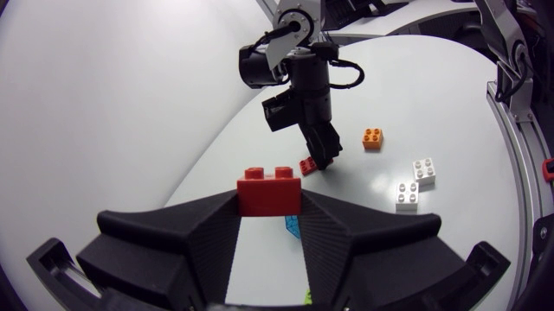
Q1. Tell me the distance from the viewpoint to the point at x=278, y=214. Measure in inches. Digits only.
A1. 4.0

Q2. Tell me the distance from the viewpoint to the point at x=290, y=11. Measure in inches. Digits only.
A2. 8.7

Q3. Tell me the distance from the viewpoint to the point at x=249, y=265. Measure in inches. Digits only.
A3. 10.7

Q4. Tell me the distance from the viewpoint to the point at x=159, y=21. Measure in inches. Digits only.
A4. 23.8

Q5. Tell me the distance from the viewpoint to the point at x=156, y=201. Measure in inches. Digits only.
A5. 23.7

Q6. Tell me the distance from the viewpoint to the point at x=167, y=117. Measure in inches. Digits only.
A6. 25.7

